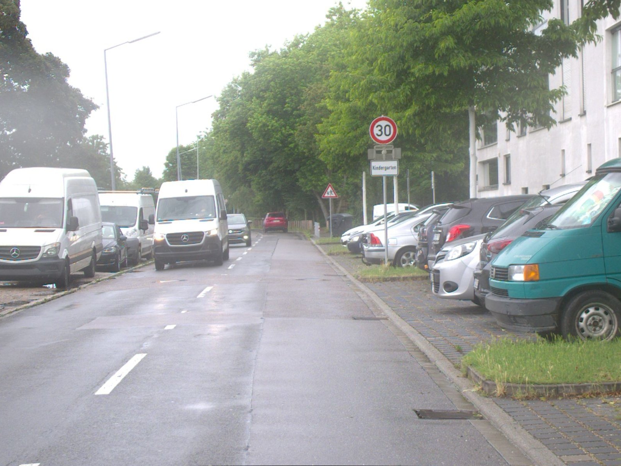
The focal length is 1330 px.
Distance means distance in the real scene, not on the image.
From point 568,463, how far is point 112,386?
15.4 ft

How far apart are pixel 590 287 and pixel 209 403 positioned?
443 cm

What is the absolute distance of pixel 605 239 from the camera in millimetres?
12815

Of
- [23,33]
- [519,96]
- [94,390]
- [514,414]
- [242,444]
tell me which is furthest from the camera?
[23,33]

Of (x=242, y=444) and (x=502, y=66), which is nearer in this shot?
(x=242, y=444)

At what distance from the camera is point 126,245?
1531 inches

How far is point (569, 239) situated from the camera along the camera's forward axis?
12.9m

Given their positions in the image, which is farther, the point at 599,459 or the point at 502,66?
the point at 502,66

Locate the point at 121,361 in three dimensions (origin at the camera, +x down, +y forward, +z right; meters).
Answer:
(1.25, 12.98, -1.84)

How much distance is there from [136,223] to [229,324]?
27.7 m

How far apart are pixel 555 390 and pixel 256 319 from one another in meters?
8.05

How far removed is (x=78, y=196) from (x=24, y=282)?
237 centimetres

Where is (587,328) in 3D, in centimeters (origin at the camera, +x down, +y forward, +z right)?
(90, 1271, 264)

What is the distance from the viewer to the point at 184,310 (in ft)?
64.6

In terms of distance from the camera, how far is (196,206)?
40488mm

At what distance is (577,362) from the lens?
1092 cm

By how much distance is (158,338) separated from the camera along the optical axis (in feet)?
50.9

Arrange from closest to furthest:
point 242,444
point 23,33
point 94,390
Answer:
point 242,444 < point 94,390 < point 23,33

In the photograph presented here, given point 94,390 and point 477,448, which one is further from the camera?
point 94,390

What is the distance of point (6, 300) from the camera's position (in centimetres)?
2469

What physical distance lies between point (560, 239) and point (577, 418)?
387 cm

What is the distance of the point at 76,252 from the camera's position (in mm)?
30183

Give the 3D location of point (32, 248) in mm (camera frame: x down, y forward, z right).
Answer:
(336, 29515, -6193)
